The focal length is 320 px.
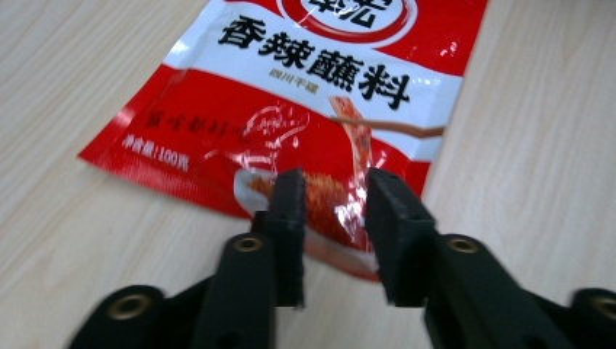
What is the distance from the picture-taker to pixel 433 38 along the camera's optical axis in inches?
7.11

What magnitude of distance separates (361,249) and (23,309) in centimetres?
15.3

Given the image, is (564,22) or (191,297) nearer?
(191,297)

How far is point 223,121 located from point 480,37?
0.520ft

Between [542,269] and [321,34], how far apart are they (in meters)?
0.165

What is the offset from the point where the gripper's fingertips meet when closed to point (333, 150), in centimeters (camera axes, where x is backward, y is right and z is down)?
(-3.3, 0.2, -1.9)

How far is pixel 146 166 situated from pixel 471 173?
0.526 ft

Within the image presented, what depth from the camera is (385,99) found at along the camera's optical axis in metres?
0.163

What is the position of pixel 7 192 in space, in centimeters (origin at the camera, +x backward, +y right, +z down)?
(-15.9, -15.3, 0.9)

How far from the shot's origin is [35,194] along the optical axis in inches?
6.26

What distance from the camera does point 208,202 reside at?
0.495 ft

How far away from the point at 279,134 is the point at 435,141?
0.077m

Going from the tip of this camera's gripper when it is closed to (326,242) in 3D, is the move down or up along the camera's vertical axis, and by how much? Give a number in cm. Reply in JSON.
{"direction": "down", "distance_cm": 2.2}

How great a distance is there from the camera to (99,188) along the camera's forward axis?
15.9 cm

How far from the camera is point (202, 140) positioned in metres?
0.149

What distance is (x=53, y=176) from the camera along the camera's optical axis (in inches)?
6.38

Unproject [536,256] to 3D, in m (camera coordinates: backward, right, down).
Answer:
(-0.145, 0.106, 0.038)

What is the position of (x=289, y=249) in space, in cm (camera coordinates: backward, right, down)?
(-7.6, -0.4, 1.8)

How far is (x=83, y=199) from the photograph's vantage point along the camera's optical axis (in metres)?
0.158

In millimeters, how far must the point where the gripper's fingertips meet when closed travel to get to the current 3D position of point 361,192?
30

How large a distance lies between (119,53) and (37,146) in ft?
0.227

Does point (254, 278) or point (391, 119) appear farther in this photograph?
point (391, 119)

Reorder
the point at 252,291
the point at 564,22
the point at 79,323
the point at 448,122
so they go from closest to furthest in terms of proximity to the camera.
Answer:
the point at 252,291
the point at 79,323
the point at 448,122
the point at 564,22

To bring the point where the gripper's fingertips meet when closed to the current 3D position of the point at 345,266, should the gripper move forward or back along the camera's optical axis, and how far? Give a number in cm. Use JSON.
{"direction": "forward", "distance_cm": 2.9}

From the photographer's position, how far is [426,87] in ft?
0.555

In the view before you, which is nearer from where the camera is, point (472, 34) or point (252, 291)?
point (252, 291)

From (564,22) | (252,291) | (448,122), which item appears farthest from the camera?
(564,22)
